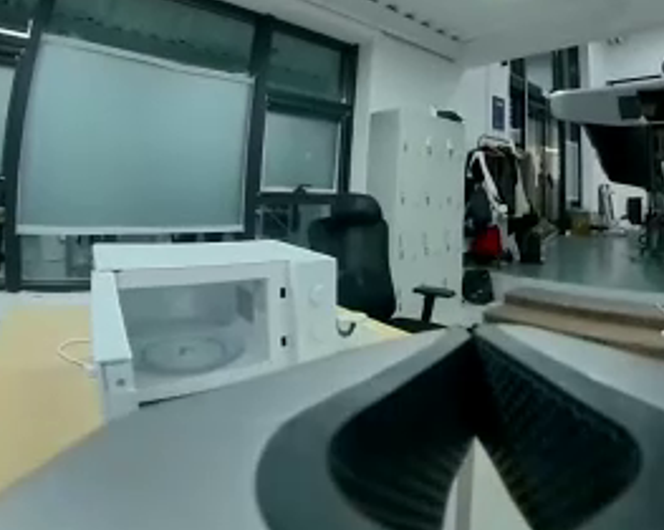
So which is further, the surface at [503, 261] or the surface at [284, 286]? surface at [503, 261]
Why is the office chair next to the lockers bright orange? The office chair is actually black, not orange.
Let me know the depth of the microwave at [198, 314]. I need it in meters. Number only. 1.09
How far do you reckon the surface at [511, 286] is from the microwave at [198, 314]? I need it in meters. Number only. 3.37
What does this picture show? It shows a gripper's view of an open microwave on a table in an indoor workspace with a chair, lockers and hanging clothes.
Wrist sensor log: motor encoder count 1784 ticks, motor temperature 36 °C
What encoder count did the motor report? 1784 ticks
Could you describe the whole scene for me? An open white microwave sits on a pale yellow tabletop, with a black office chair and light-colored lockers behind it. Large dark-framed windows with blinds are on the left, and a rack of clothes stands farther back on the right. Dark, ridged gripper fingers fill the foreground.
